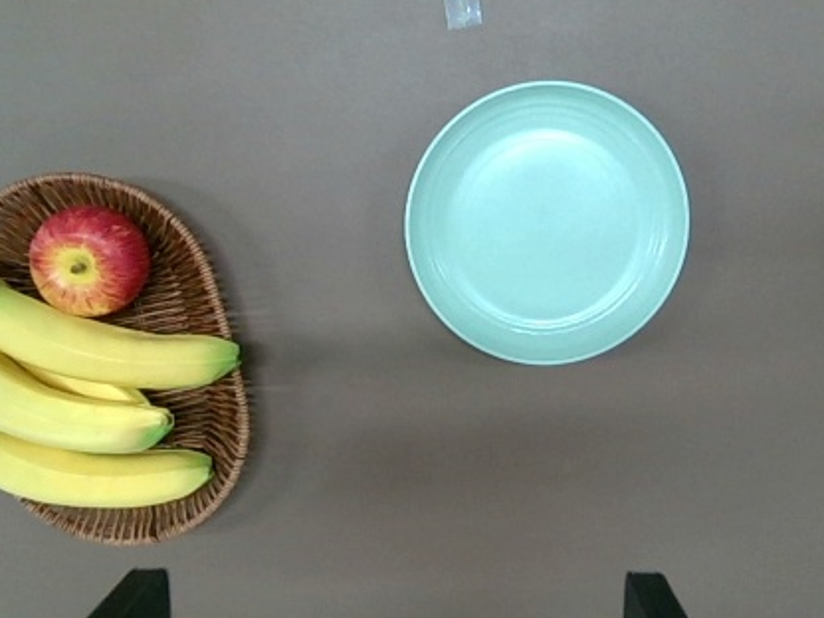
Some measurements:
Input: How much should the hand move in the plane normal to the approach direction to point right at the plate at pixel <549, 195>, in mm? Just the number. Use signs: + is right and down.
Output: [+82, -101]
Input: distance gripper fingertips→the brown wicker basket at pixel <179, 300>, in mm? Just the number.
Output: 448
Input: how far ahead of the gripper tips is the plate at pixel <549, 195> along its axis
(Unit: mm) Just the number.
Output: 397
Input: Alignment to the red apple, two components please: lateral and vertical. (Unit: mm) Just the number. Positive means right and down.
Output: [-226, -61]
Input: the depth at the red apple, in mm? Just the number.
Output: 501
